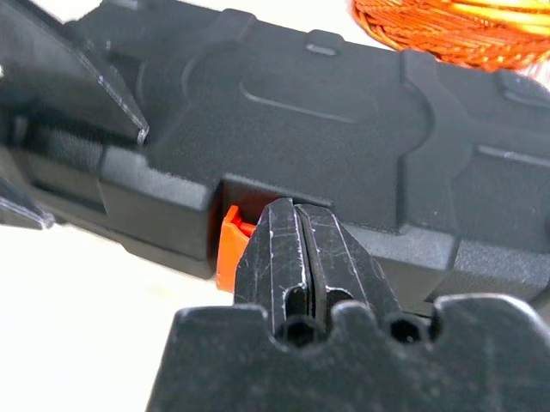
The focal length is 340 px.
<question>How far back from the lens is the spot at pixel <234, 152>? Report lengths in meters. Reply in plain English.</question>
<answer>The spot at pixel <234, 152> sits 0.113 m from the camera.</answer>
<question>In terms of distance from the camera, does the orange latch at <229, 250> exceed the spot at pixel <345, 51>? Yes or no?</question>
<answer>No</answer>
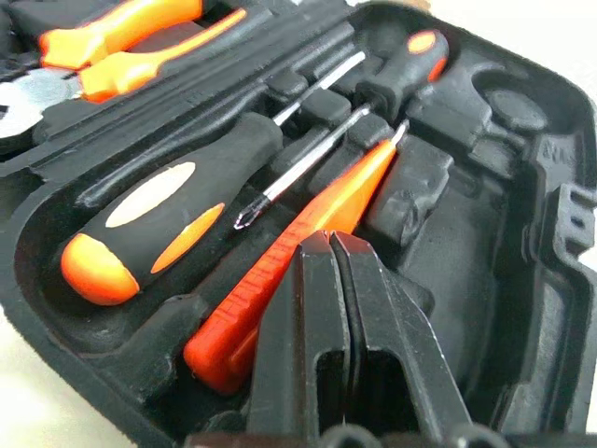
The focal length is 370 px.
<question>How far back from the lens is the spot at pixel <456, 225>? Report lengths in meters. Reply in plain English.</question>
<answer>The spot at pixel <456, 225> sits 0.141 m from the camera.</answer>
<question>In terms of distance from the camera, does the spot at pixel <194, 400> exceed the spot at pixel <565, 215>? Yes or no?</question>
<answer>No</answer>
